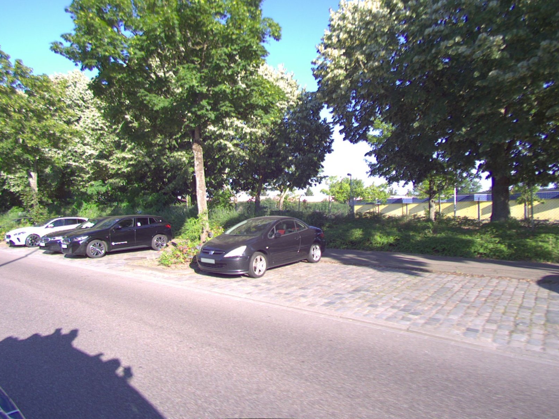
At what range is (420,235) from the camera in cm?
1257

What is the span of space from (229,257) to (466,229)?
344 inches

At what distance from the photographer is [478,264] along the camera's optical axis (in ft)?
30.2

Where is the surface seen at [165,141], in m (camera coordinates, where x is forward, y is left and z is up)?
(20.32, 6.78, 3.90)

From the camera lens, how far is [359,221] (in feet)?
47.3

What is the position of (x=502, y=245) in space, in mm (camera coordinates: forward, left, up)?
(10474, -6447, -1015)

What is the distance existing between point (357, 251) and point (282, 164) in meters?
7.81

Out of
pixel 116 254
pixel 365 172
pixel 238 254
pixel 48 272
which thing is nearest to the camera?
pixel 238 254

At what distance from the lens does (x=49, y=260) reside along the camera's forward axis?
12672 millimetres

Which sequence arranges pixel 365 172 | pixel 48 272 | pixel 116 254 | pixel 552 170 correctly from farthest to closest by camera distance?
pixel 365 172 > pixel 116 254 > pixel 552 170 > pixel 48 272

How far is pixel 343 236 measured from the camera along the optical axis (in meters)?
13.3

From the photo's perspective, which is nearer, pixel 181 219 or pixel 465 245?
pixel 465 245

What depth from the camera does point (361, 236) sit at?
42.3ft

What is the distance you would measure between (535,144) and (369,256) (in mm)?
7276

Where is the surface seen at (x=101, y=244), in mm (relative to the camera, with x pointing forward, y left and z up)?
(12815, 6721, -1293)

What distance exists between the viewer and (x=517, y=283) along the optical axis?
24.1ft

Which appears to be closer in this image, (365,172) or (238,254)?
(238,254)

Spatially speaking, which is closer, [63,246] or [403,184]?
[63,246]

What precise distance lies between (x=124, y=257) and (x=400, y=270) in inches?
379

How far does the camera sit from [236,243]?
821cm

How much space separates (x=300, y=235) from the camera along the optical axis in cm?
981

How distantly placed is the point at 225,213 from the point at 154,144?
556 cm

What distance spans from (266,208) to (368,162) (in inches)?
576
